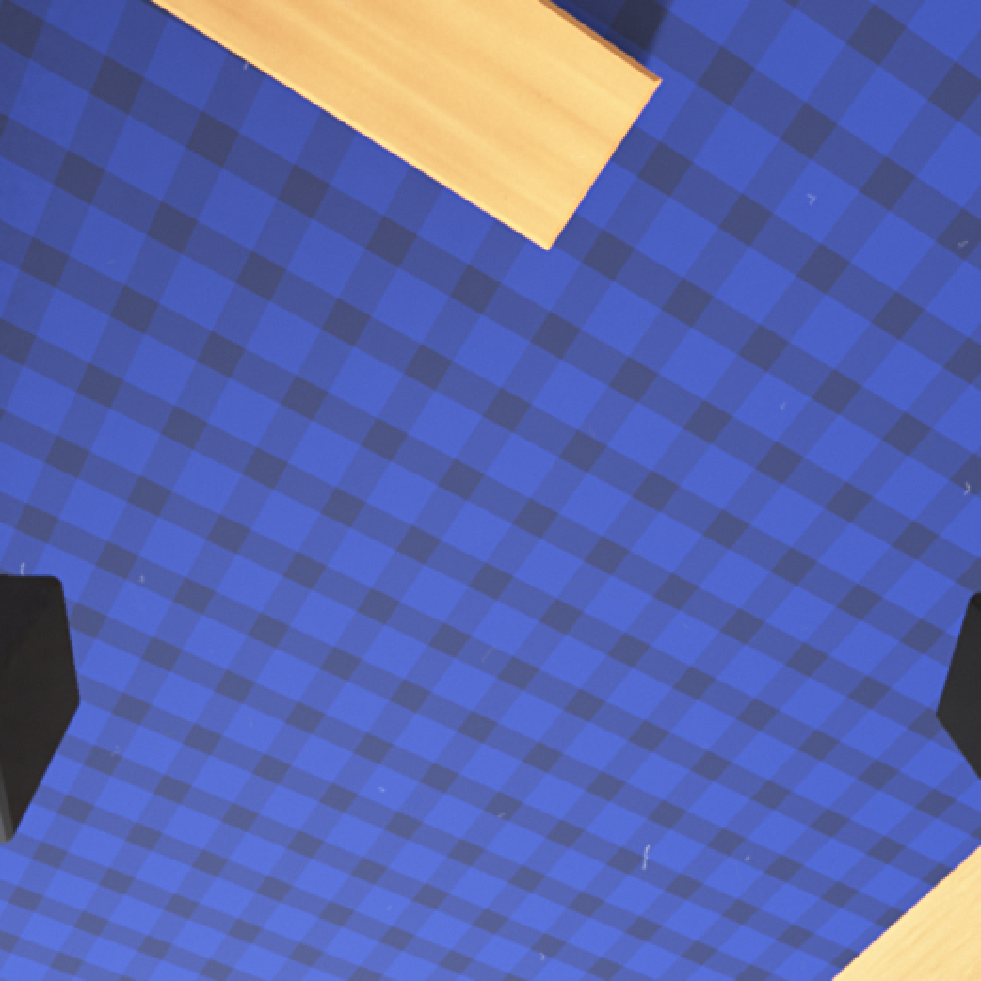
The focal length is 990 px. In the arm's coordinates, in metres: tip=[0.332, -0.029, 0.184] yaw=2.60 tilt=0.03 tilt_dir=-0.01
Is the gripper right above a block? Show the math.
Block: at (418, 53)
Where the gripper would land: (485, 278)
Gap right in the image ≈ -0.016 m
Gap up in the image ≈ 0.049 m
Image right, in the arm's axes = (cos(yaw), sin(yaw)) = (cos(2.60), sin(2.60)) = (-0.857, 0.516)
Image up, in the arm's axes = (-sin(yaw), cos(yaw)) = (-0.516, -0.857)
Move = gap right × image right + gap up × image up = -0.016 × (-0.857, 0.516) + 0.049 × (-0.516, -0.857) = (-0.012, -0.050) m
Target = tip + move = (0.332, -0.029) + (-0.012, -0.050) = (0.320, -0.079) m
Length of the move = √((-0.012)² + (-0.050)²) = 0.051 m
Lined up (within 0.02 m)? 0.051 ≥ 0.02, so no
